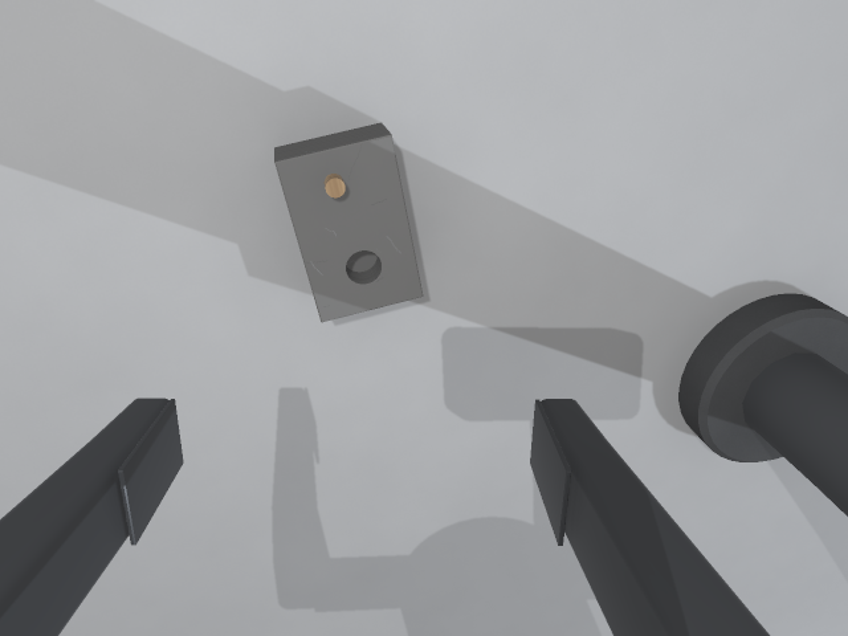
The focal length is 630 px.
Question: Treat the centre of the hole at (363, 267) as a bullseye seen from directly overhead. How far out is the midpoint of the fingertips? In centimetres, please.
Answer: ~1.4 cm

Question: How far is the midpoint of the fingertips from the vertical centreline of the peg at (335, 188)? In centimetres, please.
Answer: ~3.2 cm

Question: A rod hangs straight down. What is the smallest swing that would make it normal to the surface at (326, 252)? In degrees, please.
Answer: ~0 deg

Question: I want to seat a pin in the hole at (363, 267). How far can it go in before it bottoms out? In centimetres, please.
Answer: ~1.2 cm

